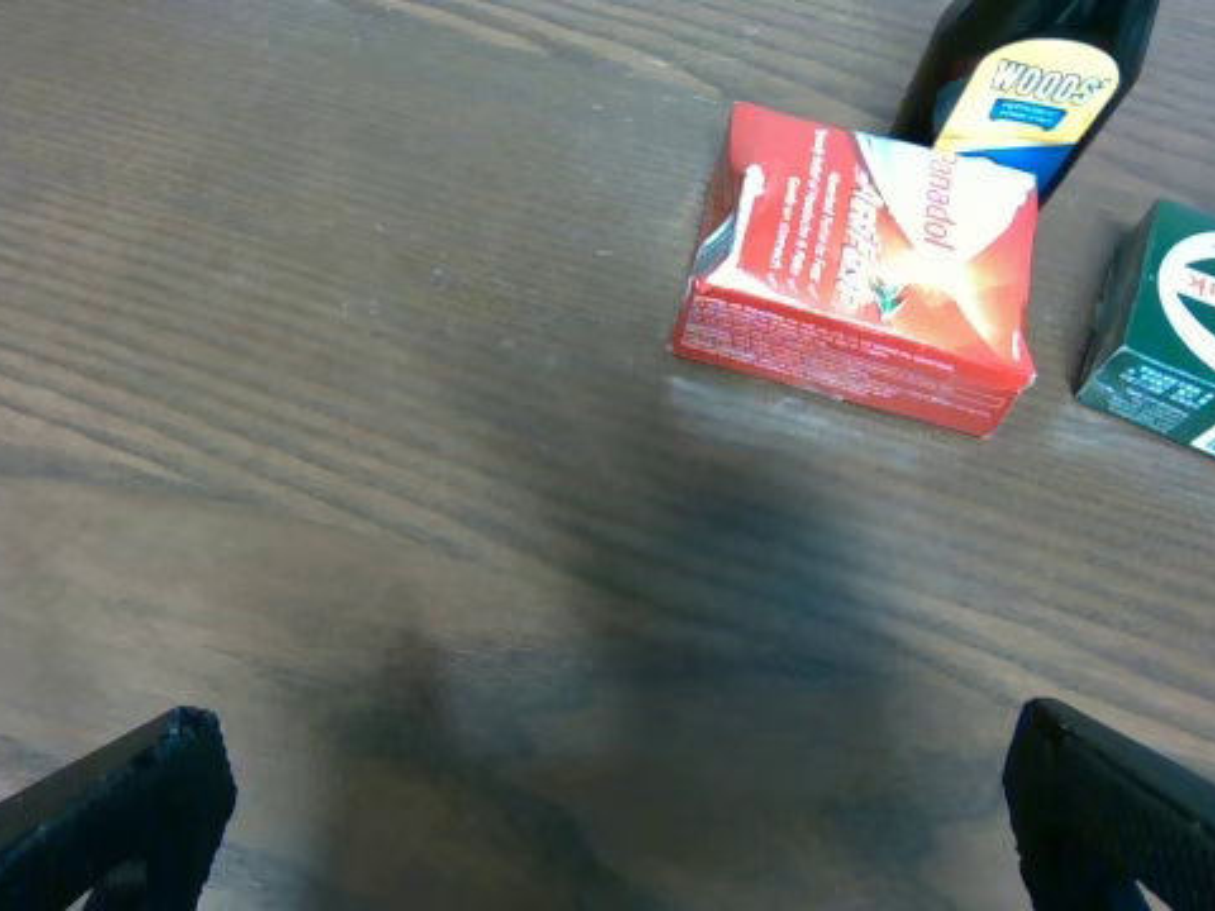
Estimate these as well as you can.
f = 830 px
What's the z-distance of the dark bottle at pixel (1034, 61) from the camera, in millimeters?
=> 201 mm.
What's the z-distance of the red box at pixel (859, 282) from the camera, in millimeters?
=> 199 mm.
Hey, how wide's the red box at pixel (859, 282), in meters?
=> 0.082 m.
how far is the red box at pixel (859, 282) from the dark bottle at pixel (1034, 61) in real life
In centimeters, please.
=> 7.1 cm.
